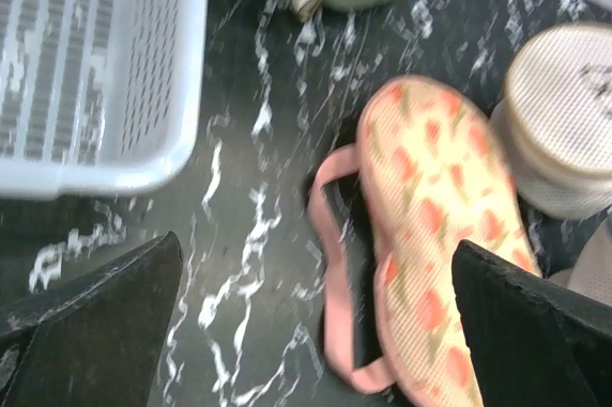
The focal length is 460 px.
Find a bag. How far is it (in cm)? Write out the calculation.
Pixel: (424, 156)
Opposite edges: (377, 391), (466, 99)
Span in the image = √((466 − 377)² + (391 − 99)²) = 305 px
Real span ≈ 27.8 cm
Depth = focal length × real span ÷ span in the image = 460 × 27.8 ÷ 305 = 41.9 cm
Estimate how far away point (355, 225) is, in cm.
39.9
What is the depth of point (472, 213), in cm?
39.9
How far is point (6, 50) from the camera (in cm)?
30.8
